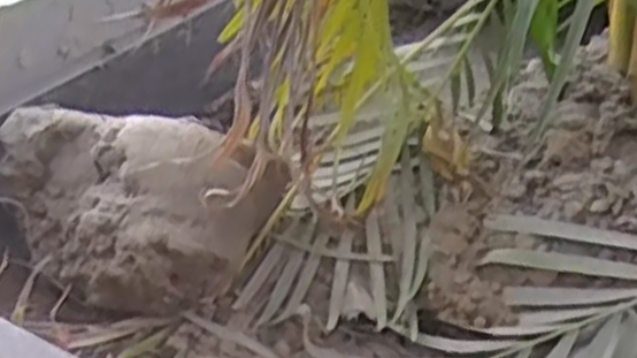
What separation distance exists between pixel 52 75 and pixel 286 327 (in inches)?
12.10

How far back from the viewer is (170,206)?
2.158 feet

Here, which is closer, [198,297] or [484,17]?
[198,297]

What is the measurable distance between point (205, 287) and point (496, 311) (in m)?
0.235

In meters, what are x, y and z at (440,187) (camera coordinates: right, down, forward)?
(0.110, 0.007, 0.806)

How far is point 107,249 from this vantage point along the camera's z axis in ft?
2.161

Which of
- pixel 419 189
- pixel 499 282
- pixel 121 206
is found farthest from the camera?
pixel 419 189

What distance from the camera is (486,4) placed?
762 millimetres

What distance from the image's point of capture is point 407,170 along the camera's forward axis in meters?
0.819

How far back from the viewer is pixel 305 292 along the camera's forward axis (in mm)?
751

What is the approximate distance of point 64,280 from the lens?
0.699 metres

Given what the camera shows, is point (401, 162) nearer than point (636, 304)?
No

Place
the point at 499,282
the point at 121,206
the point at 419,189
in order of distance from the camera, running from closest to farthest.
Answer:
1. the point at 121,206
2. the point at 499,282
3. the point at 419,189

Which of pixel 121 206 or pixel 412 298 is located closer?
pixel 121 206

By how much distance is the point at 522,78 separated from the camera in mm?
930

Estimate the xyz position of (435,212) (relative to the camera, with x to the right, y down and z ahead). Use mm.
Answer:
(103, 29, 793)

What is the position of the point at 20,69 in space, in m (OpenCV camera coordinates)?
(-0.257, -0.094, 0.776)

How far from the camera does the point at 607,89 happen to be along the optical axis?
2.810 ft

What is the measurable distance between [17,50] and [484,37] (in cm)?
40.9

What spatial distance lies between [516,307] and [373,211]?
15.3 centimetres

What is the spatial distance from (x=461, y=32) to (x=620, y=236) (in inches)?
8.78

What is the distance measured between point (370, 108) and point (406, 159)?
6.3 cm

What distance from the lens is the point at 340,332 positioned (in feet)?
2.369
